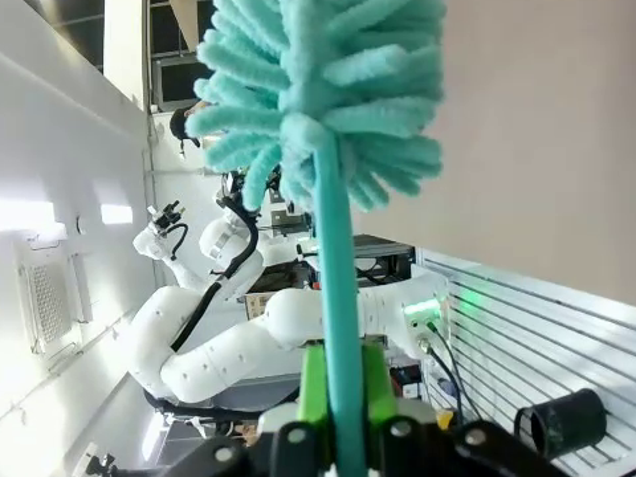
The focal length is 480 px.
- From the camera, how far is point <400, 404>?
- It's roughly 12 cm from the lens.
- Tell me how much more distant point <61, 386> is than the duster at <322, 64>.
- By about 265 cm.
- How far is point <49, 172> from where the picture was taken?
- Point <49, 172> sits about 308 cm away.
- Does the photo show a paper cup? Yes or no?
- No.
